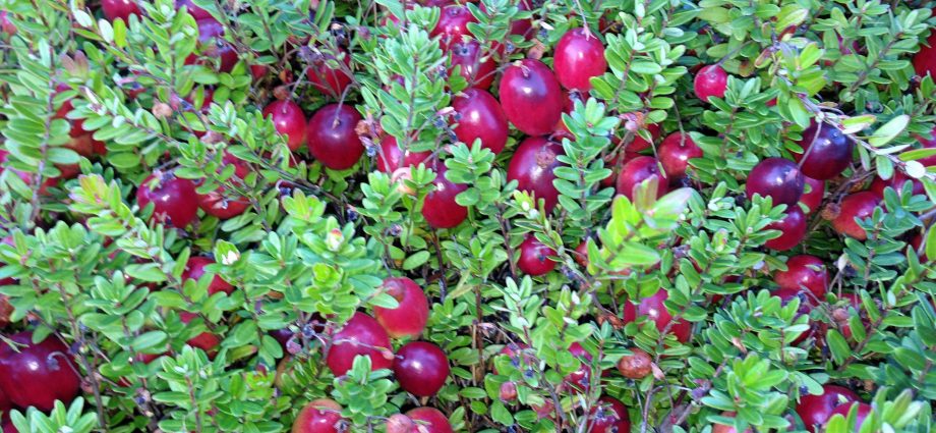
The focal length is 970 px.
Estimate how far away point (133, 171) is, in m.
0.24
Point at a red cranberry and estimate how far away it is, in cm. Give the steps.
Position in the image: (531, 97)
Edge pixels: (519, 60), (543, 134)
Span in pixels = √((543 - 519)² + (134 - 60)²) = 78 px
Real span ≈ 1.8 cm
Distance = focal length · real span / span in pixels = 970 · 1.8 / 78 = 22.4 cm
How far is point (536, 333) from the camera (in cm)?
19.4
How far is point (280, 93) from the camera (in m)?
0.24
